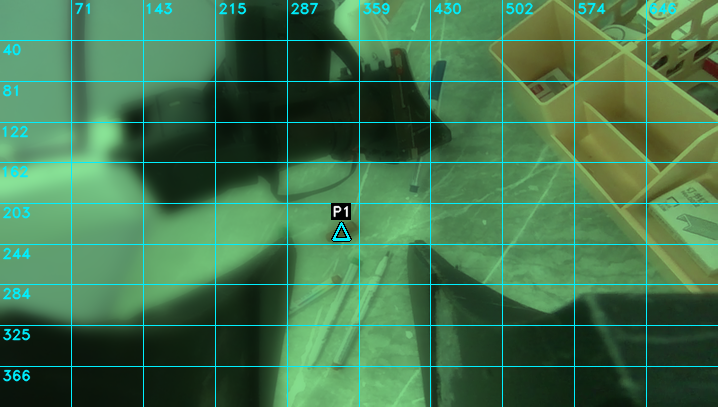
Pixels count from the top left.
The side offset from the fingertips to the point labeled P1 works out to 0.024 m to the left.
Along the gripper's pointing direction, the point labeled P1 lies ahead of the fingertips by 0.175 m.
